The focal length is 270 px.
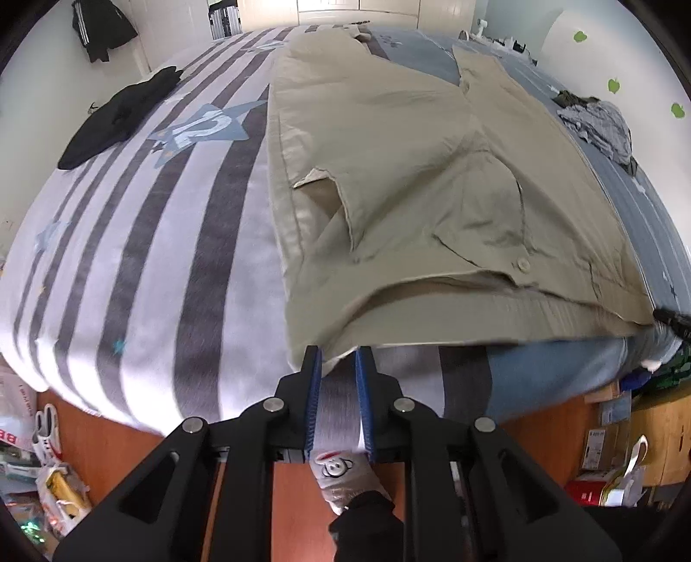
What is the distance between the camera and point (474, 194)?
0.696ft

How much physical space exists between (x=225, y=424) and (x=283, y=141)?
0.28m

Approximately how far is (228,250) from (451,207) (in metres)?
0.19

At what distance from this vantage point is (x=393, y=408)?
0.07 metres

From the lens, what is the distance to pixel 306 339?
15.2 centimetres

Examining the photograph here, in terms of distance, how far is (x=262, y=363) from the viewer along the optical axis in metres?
0.17

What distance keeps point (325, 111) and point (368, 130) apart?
0.08 meters

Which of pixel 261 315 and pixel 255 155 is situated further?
pixel 255 155

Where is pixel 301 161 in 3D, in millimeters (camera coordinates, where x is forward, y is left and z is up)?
(240, 39, 122)

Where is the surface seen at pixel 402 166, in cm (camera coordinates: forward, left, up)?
(20.4, -5.2, 9.9)

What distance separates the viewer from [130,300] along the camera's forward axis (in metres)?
0.18

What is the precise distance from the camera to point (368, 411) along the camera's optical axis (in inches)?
3.10

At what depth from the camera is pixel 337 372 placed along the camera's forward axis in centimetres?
16.7

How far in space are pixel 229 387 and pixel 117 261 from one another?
18.5 centimetres

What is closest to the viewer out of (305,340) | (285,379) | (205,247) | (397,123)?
(285,379)

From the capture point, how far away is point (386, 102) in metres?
0.29

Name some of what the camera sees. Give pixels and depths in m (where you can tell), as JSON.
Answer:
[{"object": "bed", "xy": [130, 268], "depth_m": 0.197}, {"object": "black garment", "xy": [117, 117]}]

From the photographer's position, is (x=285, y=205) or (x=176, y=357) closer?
(x=176, y=357)
